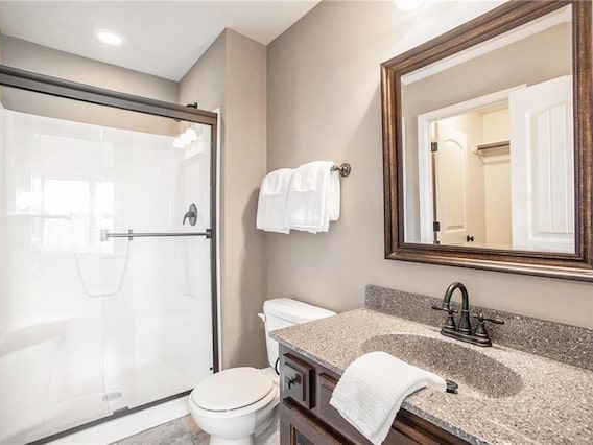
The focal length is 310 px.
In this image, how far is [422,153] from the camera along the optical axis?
1.32 meters

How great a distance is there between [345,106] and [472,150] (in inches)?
27.3

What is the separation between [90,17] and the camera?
1.92m

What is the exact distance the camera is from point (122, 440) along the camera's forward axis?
170 cm

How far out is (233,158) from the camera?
207cm

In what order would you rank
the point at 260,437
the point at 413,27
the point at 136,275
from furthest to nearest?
the point at 136,275 → the point at 260,437 → the point at 413,27

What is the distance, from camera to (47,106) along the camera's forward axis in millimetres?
1659

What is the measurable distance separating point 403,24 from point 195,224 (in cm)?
163

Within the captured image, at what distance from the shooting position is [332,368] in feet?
2.97

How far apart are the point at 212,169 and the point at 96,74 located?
1.37 metres

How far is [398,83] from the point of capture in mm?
1361

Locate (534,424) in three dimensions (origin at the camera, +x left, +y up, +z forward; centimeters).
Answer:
(-48, -41, 63)

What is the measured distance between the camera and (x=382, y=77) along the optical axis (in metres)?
1.40

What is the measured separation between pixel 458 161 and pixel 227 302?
5.12 feet

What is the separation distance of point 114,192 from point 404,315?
1.75 m

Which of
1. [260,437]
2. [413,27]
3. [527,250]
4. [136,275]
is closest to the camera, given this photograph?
[527,250]

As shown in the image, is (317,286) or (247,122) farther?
(247,122)

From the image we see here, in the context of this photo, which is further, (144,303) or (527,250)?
(144,303)

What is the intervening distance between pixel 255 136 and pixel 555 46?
1627 millimetres

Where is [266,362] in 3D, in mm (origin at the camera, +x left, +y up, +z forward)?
(212, -992, 2198)

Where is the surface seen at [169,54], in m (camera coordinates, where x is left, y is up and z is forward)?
(0.98, 1.29, 2.38)

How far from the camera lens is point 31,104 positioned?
1.62m
